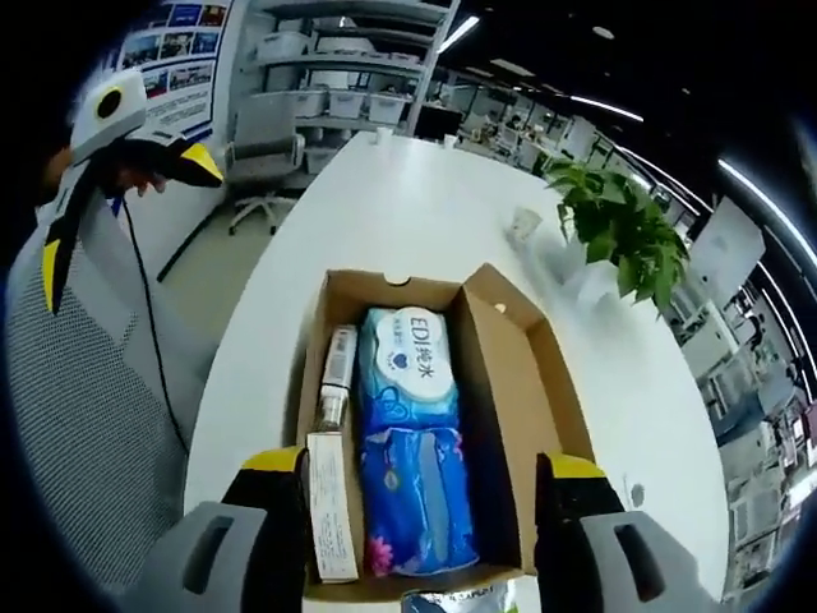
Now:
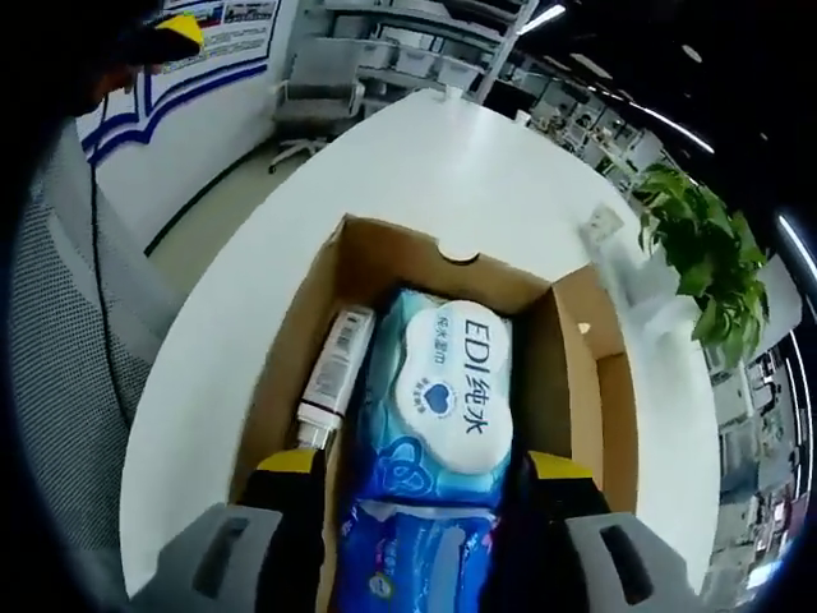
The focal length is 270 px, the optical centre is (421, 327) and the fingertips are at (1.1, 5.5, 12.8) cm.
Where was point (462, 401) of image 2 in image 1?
[415, 361]
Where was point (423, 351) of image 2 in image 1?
[388, 339]
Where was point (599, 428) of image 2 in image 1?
[536, 377]
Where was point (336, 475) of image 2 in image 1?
[350, 429]
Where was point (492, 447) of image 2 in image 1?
[440, 383]
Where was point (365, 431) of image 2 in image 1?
[364, 390]
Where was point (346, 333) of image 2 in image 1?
[341, 341]
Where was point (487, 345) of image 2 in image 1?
[426, 329]
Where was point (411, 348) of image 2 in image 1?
[381, 338]
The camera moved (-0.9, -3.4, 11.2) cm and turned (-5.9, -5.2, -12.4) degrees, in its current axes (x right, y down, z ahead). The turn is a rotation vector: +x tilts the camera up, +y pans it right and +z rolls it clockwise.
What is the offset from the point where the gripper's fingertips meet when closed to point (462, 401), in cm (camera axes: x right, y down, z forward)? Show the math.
Same point in image 1: (415, 361)
Lens distortion: small
Corrected for the turn = (415, 361) rotated by (5.9, 5.2, 12.4) degrees = (435, 334)
Disparity in y = 334 - 401 = -67 px
Pixels from centre = 334 - 327 = 7 px
Depth = (focal length * move down - pixels from centre * move ahead) / disparity = (270 * (-3.4) - 7 * 11.2) / (-67) = (-918 - 78.4) / (-67) = -996.4 / (-67) = 14.9 cm
Right of the camera = (x - centre x) * depth / focal length = (462 - 421) * 14.9 / 270 = 2.3 cm
Down from the camera = (y - centre y) * depth / focal length = (401 - 327) * 14.9 / 270 = 4.1 cm
Offset = (right, down, depth) - fingertips = (2.3, 4.1, 14.9) - (1.1, 5.5, 12.8) = (1.2, -1.4, 2.1) cm
Between the fingers? no
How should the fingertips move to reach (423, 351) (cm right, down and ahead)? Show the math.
Same point in image 1: (388, 339)
Lens distortion: small
Corrected for the turn = (388, 339) rotated by (5.9, 5.2, 12.4) degrees = (414, 307)
Disparity in y = 307 - 351 = -44 px
Pixels from centre = 307 - 327 = -20 px
Depth = (focal length * move down - pixels from centre * move ahead) / disparity = (270 * (-3.4) - (-20) * 11.2) / (-44) = (-918 - (-224)) / (-44) = -694 / (-44) = 15.8 cm
Right of the camera = (x - centre x) * depth / focal length = (423 - 421) * 15.8 / 270 = 0.1 cm
Down from the camera = (y - centre y) * depth / focal length = (351 - 327) * 15.8 / 270 = 1.4 cm
Offset = (right, down, depth) - fingertips = (0.1, 1.4, 15.8) - (1.1, 5.5, 12.8) = (-1.0, -4.1, 3.0) cm
Between the fingers? no
